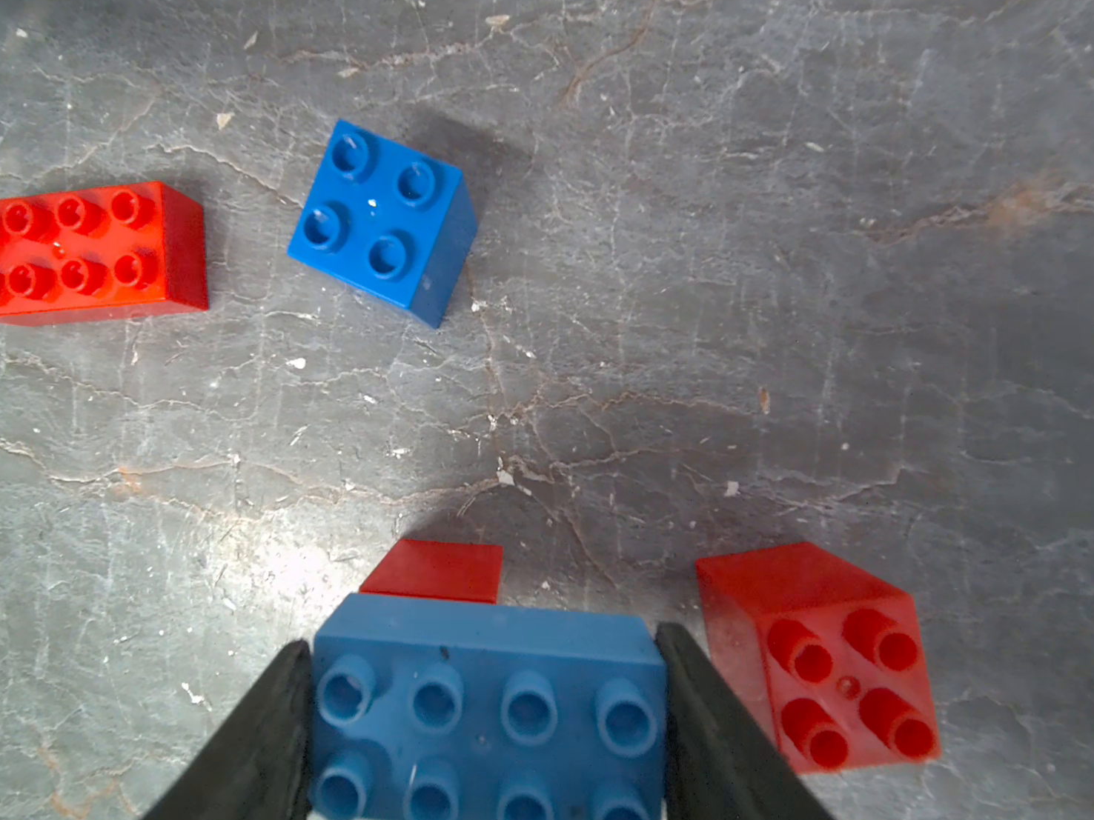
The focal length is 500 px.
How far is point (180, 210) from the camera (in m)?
0.149
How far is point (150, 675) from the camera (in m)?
0.160
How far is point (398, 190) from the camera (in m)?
0.111
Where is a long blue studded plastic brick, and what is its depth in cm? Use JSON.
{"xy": [488, 723], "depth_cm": 9.1}
